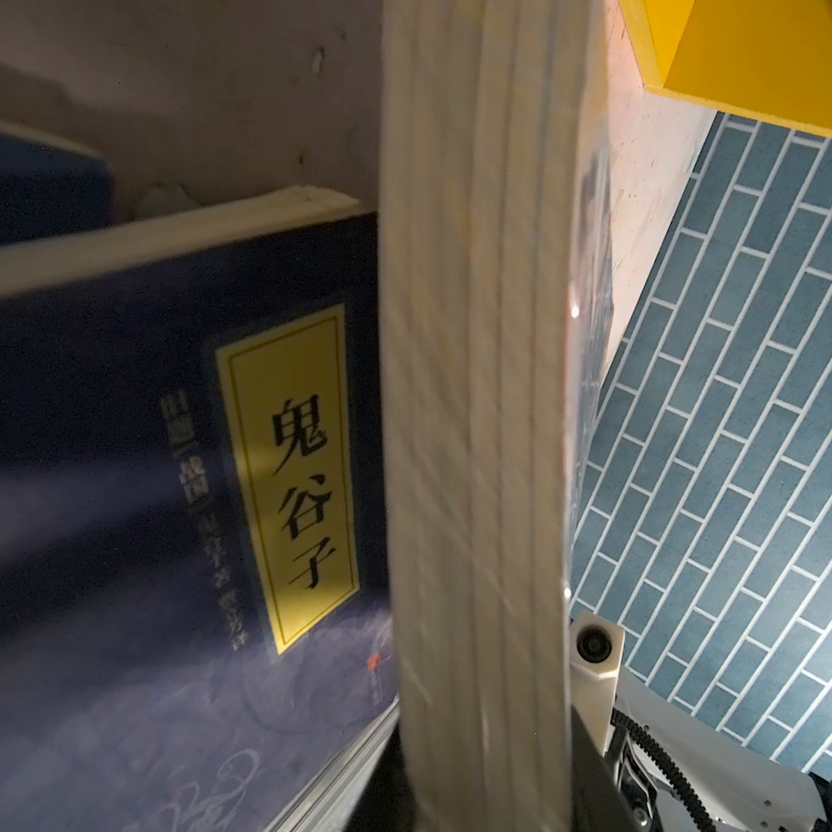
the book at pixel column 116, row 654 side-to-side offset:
left by 68 mm
